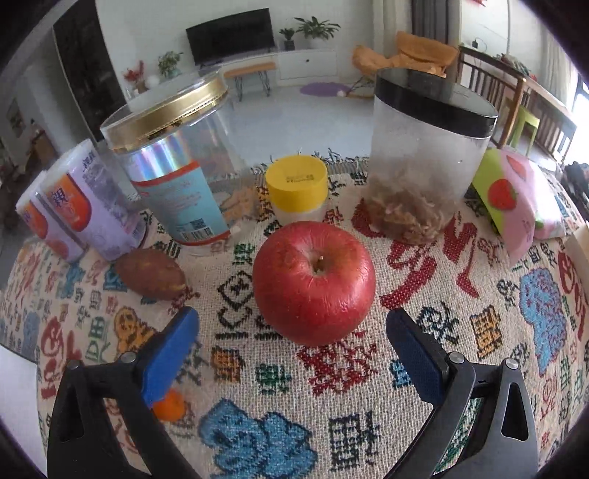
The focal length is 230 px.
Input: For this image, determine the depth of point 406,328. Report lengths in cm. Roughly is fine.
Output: It's about 8 cm away.
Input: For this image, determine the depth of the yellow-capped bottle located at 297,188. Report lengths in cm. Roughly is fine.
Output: It's about 15 cm away.
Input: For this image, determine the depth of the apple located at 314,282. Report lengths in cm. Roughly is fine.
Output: It's about 10 cm away.
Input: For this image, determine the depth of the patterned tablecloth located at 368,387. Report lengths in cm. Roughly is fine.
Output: It's about 11 cm away.
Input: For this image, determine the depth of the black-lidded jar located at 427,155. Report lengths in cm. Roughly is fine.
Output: It's about 11 cm away.
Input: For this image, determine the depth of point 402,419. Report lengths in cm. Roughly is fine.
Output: It's about 9 cm away.
